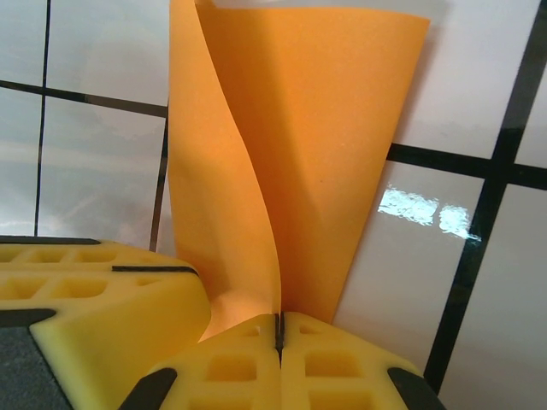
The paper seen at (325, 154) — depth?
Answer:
I'd estimate 8.2cm.
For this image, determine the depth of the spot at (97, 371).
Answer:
Estimated at 6.6cm.
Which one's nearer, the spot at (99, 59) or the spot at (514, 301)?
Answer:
The spot at (514, 301) is closest.
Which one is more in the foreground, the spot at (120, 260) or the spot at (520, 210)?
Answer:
Should be the spot at (520, 210).
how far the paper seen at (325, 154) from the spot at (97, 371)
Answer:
Somewhere around 6.8cm.
